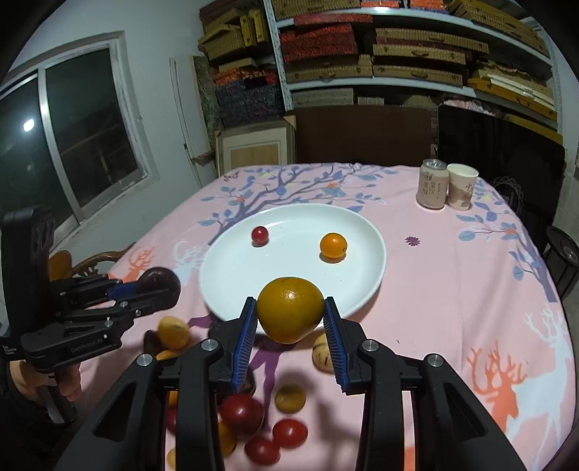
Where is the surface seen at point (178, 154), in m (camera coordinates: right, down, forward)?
(-0.786, -0.640, 1.314)

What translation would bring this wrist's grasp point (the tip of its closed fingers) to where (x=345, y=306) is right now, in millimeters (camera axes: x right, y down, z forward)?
(58, 29, 105)

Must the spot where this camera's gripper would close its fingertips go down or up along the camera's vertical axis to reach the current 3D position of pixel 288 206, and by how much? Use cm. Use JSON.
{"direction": "up", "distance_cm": 10.9}

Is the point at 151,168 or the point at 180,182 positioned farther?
the point at 180,182

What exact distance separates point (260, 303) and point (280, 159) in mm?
1380

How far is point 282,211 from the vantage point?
1.307 ft

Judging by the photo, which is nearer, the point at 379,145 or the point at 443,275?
the point at 443,275

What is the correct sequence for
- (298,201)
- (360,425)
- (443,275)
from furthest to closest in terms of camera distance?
(298,201) > (443,275) > (360,425)

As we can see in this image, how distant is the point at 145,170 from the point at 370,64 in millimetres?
1532

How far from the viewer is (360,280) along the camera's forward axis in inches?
10.53

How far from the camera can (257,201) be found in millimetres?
509

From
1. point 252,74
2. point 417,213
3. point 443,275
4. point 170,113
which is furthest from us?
point 252,74

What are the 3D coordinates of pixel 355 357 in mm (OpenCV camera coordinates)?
(24, 41, 74)

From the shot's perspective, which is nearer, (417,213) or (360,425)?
(360,425)

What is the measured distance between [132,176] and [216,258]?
130.0 centimetres

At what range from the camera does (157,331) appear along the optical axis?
223 millimetres

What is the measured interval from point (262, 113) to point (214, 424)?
5.505 ft

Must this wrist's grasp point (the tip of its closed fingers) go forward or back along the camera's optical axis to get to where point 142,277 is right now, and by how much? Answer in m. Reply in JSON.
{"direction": "forward", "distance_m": 0.031}

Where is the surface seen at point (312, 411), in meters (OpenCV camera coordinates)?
(0.020, 0.152, 0.165)

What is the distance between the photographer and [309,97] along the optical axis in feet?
3.832

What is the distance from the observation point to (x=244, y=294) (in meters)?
0.287

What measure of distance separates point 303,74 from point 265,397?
1.465 meters

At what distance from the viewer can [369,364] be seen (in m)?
0.070

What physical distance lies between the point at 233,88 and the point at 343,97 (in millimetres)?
834

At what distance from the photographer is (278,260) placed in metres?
0.334

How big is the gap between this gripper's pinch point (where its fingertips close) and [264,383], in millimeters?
124

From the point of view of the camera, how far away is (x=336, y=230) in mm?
356
